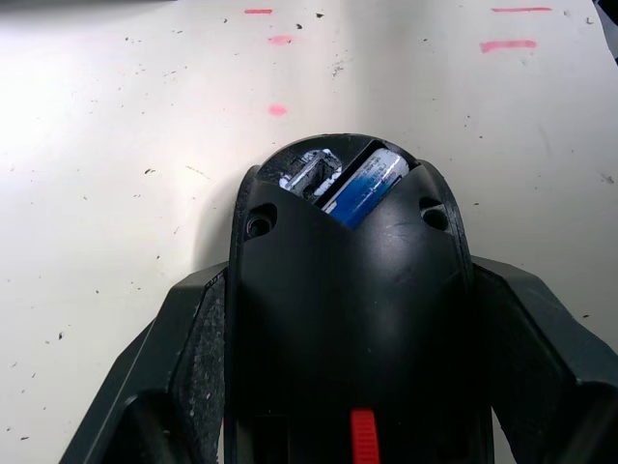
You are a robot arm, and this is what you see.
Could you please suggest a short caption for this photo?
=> Black device with an exposed battery
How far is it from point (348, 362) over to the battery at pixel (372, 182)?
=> about 43 mm
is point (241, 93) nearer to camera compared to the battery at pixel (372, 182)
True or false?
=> false
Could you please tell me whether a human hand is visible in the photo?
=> No, there isn't one
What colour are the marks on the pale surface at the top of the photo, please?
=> Pinkish red
